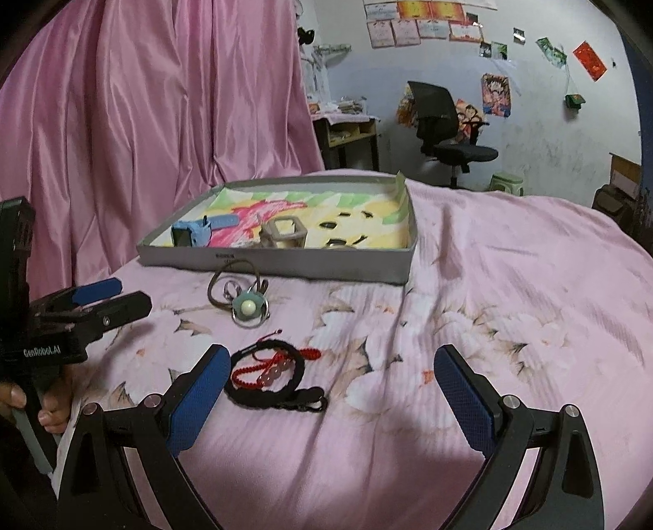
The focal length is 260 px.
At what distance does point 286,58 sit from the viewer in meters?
0.892

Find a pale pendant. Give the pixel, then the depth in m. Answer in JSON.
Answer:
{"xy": [245, 301], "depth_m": 0.190}

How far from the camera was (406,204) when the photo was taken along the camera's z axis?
31.7 cm

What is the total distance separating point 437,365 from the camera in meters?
0.101

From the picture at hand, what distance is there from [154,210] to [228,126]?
58.7 cm

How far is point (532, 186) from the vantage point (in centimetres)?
154.5

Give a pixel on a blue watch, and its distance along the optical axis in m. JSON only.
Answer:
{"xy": [193, 233], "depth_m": 0.273}

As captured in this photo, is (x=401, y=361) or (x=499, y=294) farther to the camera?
(x=499, y=294)

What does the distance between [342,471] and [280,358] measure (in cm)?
8.9

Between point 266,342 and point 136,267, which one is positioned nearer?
point 266,342

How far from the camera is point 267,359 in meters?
0.162

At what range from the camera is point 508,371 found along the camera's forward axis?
0.122 m

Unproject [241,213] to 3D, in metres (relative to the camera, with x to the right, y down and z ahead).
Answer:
(-0.138, -0.084, 0.392)

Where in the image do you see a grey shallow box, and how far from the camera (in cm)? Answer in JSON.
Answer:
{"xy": [328, 268], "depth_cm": 22.7}

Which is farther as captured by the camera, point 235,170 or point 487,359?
point 235,170

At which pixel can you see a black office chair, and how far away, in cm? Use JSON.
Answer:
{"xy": [448, 129], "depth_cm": 150.1}

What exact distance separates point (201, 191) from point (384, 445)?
95.0 cm

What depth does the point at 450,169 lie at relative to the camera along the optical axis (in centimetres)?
180.3

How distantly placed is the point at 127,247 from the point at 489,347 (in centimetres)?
63.7

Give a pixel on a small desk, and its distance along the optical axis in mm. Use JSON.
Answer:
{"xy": [349, 133], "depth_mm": 1397}

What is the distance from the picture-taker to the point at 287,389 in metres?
0.137

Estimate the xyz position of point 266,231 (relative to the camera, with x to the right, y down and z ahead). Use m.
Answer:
(-0.061, -0.035, 0.252)
